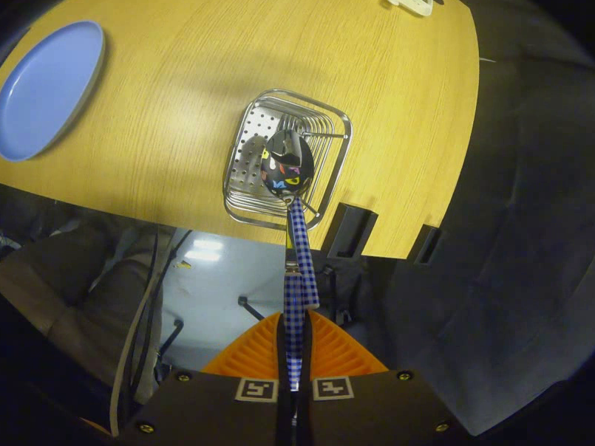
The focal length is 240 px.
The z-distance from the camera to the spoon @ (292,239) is six inches.
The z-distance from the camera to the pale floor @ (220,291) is fifty inches.
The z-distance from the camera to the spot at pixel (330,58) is nine inches.
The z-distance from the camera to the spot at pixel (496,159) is seventeen inches.
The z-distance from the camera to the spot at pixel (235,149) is nine inches.
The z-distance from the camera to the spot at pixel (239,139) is nine inches.
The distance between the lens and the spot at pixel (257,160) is ten inches.
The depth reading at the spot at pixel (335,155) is eleven inches.
